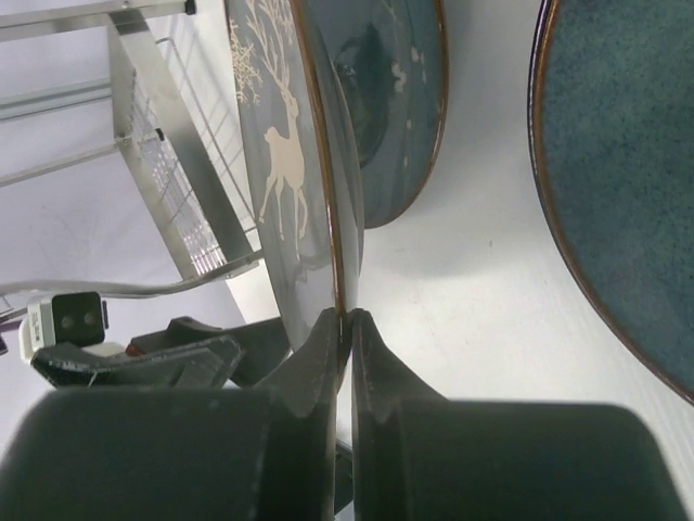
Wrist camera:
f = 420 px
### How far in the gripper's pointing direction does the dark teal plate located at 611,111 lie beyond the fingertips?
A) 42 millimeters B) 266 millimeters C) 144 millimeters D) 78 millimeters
A

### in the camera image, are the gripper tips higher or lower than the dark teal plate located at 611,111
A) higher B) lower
B

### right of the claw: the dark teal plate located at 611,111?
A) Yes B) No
A

